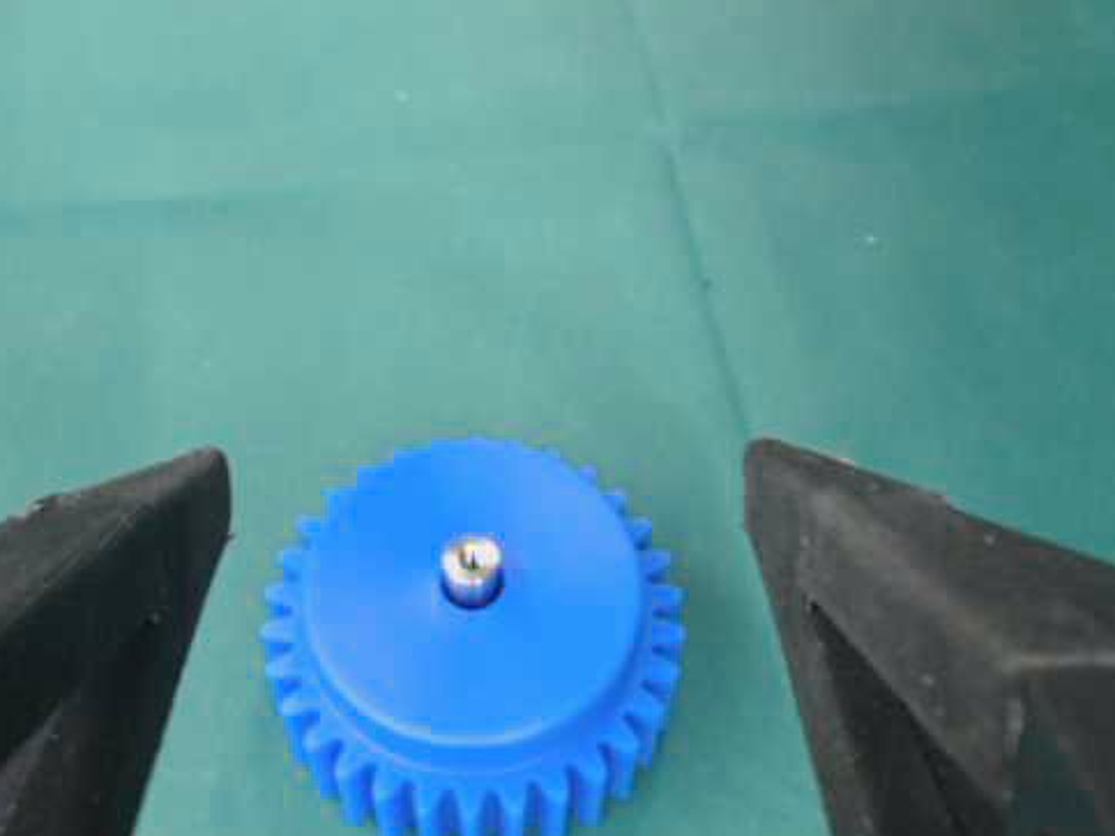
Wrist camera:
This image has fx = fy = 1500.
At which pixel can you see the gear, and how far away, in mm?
(471, 650), 284 mm

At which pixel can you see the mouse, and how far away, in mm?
I can't see the mouse here.

